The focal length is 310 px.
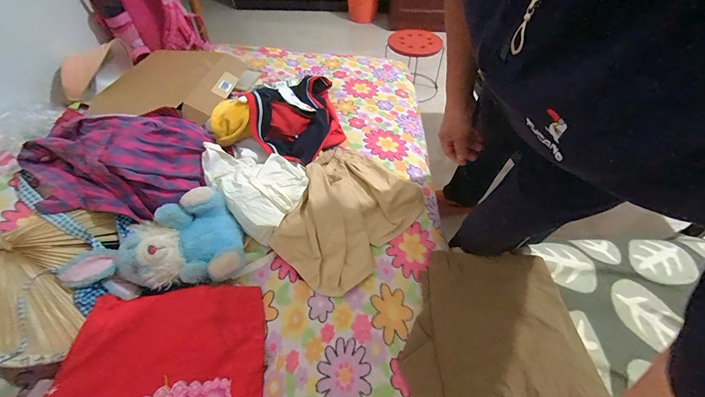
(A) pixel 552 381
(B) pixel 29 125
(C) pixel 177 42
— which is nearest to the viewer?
(A) pixel 552 381

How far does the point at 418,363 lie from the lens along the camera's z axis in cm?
54.7

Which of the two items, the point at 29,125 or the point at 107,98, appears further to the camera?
the point at 107,98

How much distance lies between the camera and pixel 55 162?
2.080 feet

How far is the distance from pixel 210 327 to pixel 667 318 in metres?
0.889

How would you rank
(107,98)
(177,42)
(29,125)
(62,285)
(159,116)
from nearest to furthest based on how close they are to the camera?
1. (62,285)
2. (159,116)
3. (29,125)
4. (107,98)
5. (177,42)

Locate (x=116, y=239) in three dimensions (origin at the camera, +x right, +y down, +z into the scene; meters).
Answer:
(-0.493, 0.086, 0.648)

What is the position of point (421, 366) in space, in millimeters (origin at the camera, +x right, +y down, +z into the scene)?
(121, 294, 543)

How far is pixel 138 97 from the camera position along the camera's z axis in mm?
1015

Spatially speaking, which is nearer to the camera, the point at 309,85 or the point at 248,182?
the point at 248,182

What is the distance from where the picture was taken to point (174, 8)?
1.106 meters

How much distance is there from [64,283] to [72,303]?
0.039 metres

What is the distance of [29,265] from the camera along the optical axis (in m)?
0.552

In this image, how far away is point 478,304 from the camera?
0.615 m

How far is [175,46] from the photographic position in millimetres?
1137

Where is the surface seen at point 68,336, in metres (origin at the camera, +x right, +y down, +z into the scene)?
(-0.495, 0.241, 0.540)

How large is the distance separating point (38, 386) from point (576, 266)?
3.502 ft

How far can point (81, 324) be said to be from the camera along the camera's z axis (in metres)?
0.562

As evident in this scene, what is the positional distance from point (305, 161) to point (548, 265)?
2.109ft

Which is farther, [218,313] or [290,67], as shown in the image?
[290,67]

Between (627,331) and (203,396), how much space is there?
79.2 centimetres

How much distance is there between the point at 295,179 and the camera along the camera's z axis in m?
0.731

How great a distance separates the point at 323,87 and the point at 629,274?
3.345 ft
